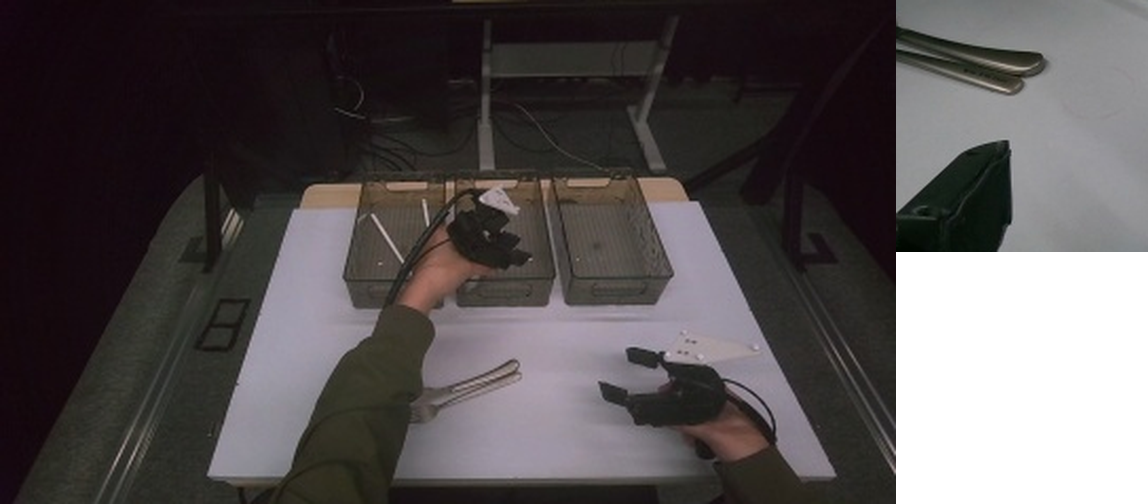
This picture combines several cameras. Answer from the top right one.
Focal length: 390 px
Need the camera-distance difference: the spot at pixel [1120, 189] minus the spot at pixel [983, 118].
roughly -5.3 cm
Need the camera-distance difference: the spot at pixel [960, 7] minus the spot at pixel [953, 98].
roughly 6.6 cm
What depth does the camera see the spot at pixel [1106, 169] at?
roughly 16.5 cm
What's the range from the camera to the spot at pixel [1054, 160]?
roughly 17.8 cm
